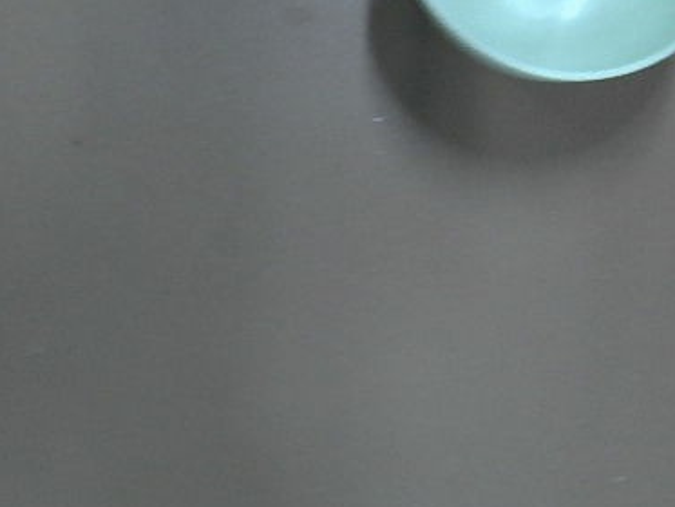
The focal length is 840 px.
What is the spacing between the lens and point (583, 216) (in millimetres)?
371

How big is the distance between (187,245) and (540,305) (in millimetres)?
157

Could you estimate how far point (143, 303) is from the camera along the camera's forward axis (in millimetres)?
365

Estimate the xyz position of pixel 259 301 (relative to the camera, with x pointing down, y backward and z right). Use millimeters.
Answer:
(21, -366, -34)

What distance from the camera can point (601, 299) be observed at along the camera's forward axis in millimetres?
370

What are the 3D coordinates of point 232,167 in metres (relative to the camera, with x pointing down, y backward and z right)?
(-0.038, -0.368, -0.046)

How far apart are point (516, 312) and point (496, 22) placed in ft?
0.408

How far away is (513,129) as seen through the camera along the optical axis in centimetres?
37.2

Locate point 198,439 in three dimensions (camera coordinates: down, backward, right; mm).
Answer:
(81, -363, -61)

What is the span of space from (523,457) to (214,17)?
9.29 inches

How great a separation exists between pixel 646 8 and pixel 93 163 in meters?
0.242

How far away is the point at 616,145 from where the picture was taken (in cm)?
37.3

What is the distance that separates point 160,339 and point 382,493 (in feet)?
0.390

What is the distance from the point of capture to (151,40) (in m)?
0.369

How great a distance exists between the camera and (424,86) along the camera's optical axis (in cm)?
37.1

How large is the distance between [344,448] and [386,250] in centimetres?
8.9

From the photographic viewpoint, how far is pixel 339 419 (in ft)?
1.198

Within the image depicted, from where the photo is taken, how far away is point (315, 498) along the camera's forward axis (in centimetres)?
36.4
